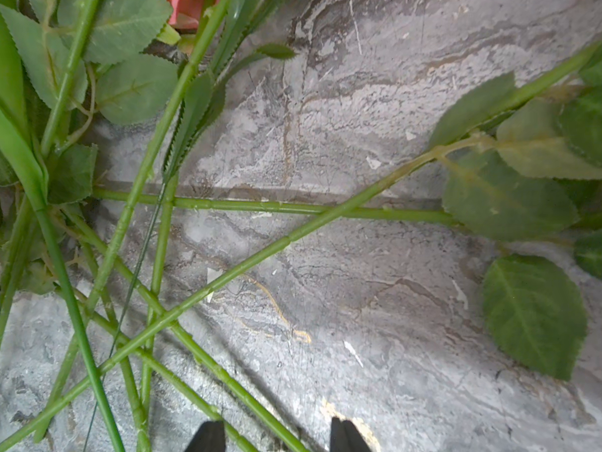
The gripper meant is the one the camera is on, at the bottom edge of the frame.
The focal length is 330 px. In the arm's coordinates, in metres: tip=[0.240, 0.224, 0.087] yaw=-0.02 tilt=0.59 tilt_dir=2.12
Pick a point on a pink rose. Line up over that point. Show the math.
Pink rose: pixel (188, 6)
Where the gripper would land: (335, 359)
Error right in the image ≈ -0.062 m
Error up in the image ≈ 0.157 m
Image right, in the arm's axes = (cos(yaw), sin(yaw)) = (cos(-0.02), sin(-0.02)) = (1.000, -0.020)
Image up, in the arm's axes = (-sin(yaw), cos(yaw)) = (0.020, 1.000)
Move = error right × image right + error up × image up = -0.062 × (1.000, -0.020) + 0.157 × (0.020, 1.000) = (-0.059, 0.158) m
New position = tip + move = (0.240, 0.224) + (-0.059, 0.158) = (0.181, 0.382) m
Distance to move = √((-0.059)² + 0.158²) = 0.169 m
Lined up to begin with (within 0.02 m)? 0.169 ≥ 0.02, so no
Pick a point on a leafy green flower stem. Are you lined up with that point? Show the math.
Leafy green flower stem: pixel (221, 8)
Where the gripper would land: (335, 359)
Error right in the image ≈ -0.039 m
Error up in the image ≈ 0.145 m
Image right, in the arm's axes = (cos(yaw), sin(yaw)) = (cos(-0.02), sin(-0.02)) = (1.000, -0.020)
Image up, in the arm's axes = (-sin(yaw), cos(yaw)) = (0.020, 1.000)
Move = error right × image right + error up × image up = -0.039 × (1.000, -0.020) + 0.145 × (0.020, 1.000) = (-0.036, 0.146) m
New position = tip + move = (0.240, 0.224) + (-0.036, 0.146) = (0.204, 0.370) m
Distance to move = √((-0.036)² + 0.146²) = 0.150 m
Lined up (within 0.02 m)? 0.150 ≥ 0.02, so no
